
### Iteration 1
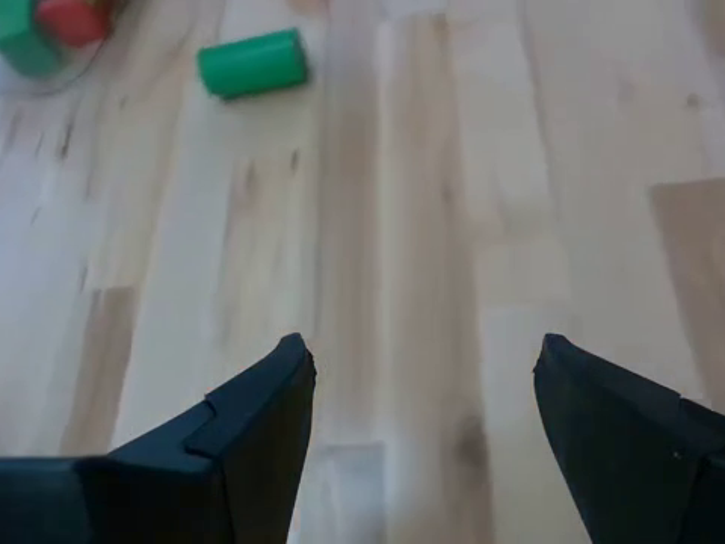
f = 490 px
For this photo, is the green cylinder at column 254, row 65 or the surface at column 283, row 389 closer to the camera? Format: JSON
{"answer": "surface at column 283, row 389"}
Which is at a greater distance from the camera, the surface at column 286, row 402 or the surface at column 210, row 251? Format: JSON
{"answer": "surface at column 210, row 251"}
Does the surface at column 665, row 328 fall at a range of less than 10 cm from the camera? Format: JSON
{"answer": false}

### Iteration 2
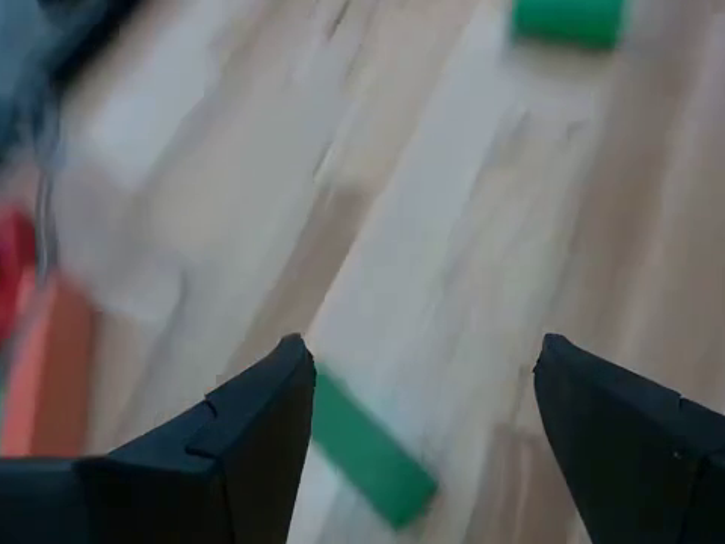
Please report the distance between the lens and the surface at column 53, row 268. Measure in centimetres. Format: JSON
{"answer_cm": 26.8}
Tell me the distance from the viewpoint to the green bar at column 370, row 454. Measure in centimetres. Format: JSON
{"answer_cm": 18.9}
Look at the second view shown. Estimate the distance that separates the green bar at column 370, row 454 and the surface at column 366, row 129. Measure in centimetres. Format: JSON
{"answer_cm": 17.4}

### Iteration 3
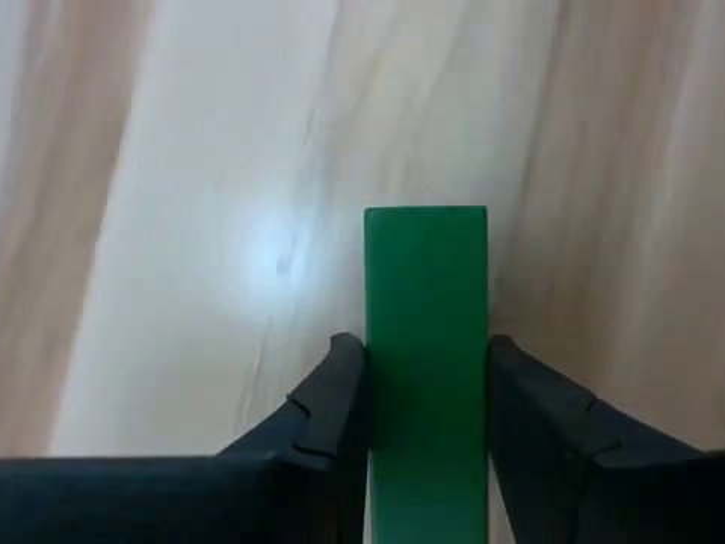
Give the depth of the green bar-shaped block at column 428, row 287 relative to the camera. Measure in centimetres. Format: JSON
{"answer_cm": 9.7}
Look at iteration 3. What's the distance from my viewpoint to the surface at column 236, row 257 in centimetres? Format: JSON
{"answer_cm": 11.9}
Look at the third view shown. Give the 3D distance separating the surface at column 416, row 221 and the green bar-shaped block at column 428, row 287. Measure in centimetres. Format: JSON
{"answer_cm": 1.3}
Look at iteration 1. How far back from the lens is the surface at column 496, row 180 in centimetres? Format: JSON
{"answer_cm": 25.0}
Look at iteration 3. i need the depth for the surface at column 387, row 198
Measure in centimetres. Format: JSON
{"answer_cm": 11.8}
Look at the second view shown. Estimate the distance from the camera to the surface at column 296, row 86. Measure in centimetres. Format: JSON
{"answer_cm": 29.8}
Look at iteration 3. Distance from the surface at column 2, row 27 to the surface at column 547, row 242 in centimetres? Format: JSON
{"answer_cm": 14.2}
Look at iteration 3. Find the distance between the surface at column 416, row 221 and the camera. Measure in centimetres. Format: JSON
{"answer_cm": 9.8}
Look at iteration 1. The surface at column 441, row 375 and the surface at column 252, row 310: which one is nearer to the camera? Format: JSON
{"answer": "surface at column 441, row 375"}
